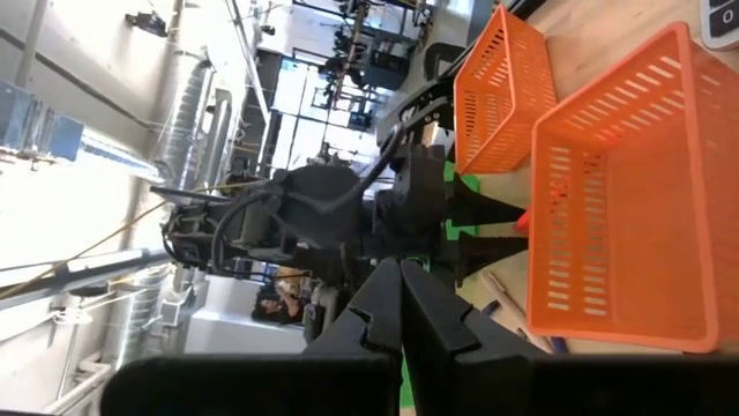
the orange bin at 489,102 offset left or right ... Right by 0.139 meters.
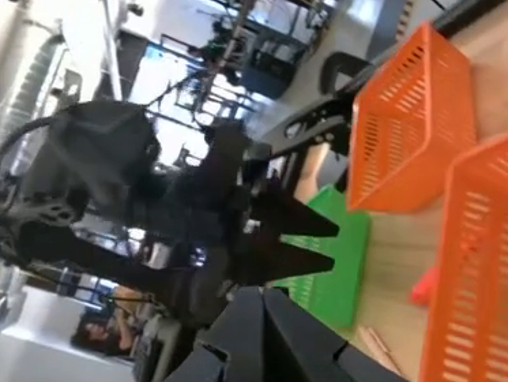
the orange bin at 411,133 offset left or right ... Right by 0.183 meters.
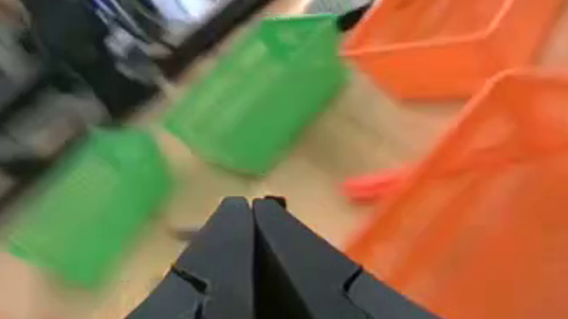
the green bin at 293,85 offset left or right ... Right by 0.061 meters.
